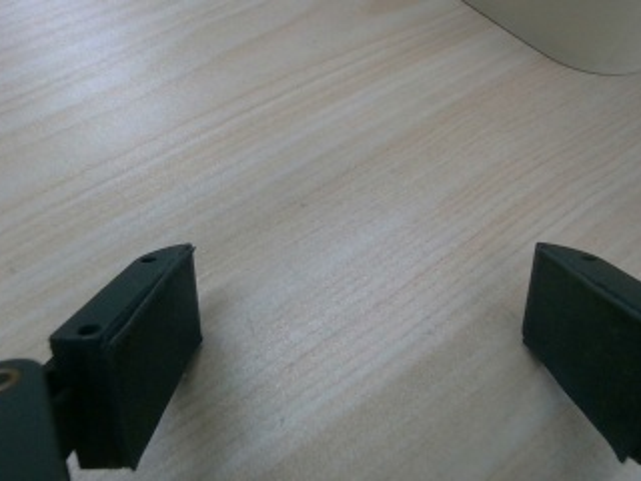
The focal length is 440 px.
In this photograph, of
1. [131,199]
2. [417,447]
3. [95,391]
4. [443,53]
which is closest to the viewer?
[95,391]

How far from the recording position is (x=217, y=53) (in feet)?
0.50

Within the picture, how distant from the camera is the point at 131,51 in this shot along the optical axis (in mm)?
154

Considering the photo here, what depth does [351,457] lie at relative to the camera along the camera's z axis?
9.1cm

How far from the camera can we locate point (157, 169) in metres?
0.13

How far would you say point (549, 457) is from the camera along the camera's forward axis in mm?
90

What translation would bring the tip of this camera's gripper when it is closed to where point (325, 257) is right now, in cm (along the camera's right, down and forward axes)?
(-1.1, -0.3, 0.1)

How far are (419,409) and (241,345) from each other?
43 millimetres

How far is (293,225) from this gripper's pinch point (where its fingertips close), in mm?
23

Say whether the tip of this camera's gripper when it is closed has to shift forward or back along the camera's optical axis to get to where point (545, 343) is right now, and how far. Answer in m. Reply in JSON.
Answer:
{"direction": "back", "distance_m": 0.028}

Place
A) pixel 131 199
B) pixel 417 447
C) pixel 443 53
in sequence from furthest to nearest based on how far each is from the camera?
pixel 443 53
pixel 131 199
pixel 417 447

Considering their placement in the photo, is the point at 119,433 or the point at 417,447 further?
the point at 417,447

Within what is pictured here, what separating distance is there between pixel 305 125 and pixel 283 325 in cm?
6.5

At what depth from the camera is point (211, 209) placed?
0.398 feet

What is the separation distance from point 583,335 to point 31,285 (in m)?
0.12

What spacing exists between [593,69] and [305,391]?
0.468 feet

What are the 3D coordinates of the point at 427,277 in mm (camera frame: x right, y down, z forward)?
(28, 10, 111)

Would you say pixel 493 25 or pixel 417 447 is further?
pixel 493 25

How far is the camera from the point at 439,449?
0.09 metres

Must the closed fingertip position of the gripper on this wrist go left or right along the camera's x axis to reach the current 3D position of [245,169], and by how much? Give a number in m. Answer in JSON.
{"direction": "left", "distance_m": 0.034}

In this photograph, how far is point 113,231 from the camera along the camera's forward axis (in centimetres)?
11.8

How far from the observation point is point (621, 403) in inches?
2.63

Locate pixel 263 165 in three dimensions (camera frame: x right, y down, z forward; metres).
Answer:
(-0.017, -0.022, 0.129)

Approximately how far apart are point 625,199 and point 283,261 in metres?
0.10

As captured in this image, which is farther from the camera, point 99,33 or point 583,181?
point 99,33

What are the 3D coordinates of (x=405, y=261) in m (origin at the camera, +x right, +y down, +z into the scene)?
(0.022, 0.005, 0.113)

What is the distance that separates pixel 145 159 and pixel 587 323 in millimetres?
120
